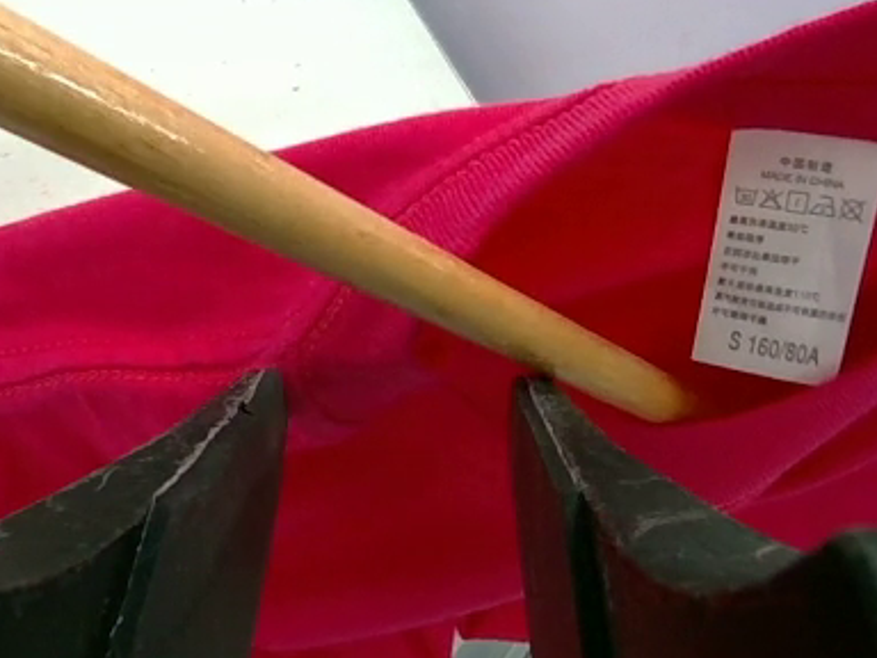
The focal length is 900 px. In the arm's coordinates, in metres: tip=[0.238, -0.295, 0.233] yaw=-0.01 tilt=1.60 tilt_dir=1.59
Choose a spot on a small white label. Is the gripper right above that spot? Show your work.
Small white label: at (800, 195)
Where the gripper would land: (393, 390)
Error right in the picture ≈ 0.042 m
Error up in the picture ≈ 0.032 m
Picture right, in the arm's axes = (cos(yaw), sin(yaw)) = (cos(-0.01), sin(-0.01)) = (1.000, -0.010)
Picture up, in the arm's axes = (-sin(yaw), cos(yaw)) = (0.010, 1.000)
Move = error right * picture right + error up * picture up = 0.042 * (1.000, -0.010) + 0.032 * (0.010, 1.000) = (0.042, 0.032) m
Goal = tip + move = (0.238, -0.295) + (0.042, 0.032) = (0.280, -0.263) m
Distance to move = sqrt(0.042^2 + 0.032^2) = 0.053 m
Lined up (within 0.02 m)? 0.053 >= 0.02, so no
